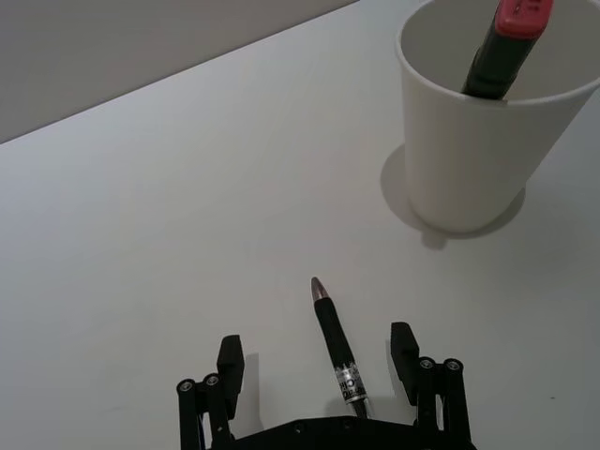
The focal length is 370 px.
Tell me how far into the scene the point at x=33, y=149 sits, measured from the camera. Roughly 32.2 centimetres from the viewpoint.
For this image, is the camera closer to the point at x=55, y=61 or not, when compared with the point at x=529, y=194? Nope.
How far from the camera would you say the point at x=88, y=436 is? Estimated at 18.9 centimetres.
